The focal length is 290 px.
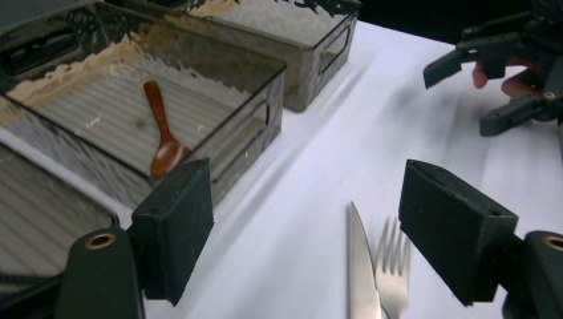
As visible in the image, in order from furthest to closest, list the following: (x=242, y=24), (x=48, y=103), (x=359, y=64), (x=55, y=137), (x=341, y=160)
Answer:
(x=242, y=24)
(x=359, y=64)
(x=48, y=103)
(x=341, y=160)
(x=55, y=137)

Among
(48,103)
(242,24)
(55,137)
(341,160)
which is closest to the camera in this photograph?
(55,137)

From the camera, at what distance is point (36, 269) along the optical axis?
0.20 meters

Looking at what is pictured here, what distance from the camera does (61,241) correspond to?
0.694 ft

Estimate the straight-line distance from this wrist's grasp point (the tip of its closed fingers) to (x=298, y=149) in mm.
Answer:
174

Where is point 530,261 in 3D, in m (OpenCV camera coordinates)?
(0.051, 0.021, 0.058)

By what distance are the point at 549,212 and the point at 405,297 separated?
16.5 centimetres

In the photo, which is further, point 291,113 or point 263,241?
point 291,113

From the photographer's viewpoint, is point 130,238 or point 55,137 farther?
point 55,137

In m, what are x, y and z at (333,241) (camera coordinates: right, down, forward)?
(0.040, 0.063, 0.223)

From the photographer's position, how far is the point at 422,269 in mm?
212

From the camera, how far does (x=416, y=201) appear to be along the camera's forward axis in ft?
0.29

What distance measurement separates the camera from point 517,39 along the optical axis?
10.40 inches

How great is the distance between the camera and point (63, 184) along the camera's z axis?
0.16m

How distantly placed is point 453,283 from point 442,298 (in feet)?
0.50

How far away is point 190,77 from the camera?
1.076 feet

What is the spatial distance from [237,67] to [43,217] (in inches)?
8.06

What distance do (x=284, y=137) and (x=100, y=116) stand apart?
198mm

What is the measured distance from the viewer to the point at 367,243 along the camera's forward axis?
221 mm

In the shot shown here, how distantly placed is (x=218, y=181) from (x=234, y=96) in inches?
4.74

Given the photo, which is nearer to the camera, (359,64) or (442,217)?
(442,217)

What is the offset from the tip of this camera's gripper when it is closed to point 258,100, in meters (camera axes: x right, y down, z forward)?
(-0.028, -0.053, 0.110)

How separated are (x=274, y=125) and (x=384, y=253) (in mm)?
147

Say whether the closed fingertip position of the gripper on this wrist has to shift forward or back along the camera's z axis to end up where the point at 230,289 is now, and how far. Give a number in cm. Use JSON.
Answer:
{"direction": "forward", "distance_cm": 8.3}

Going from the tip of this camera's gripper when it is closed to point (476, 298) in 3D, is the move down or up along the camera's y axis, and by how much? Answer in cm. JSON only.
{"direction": "down", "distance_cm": 2.7}

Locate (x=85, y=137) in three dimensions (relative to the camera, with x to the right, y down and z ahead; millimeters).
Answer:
(-194, -22, 283)

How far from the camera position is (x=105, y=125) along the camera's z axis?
296 millimetres
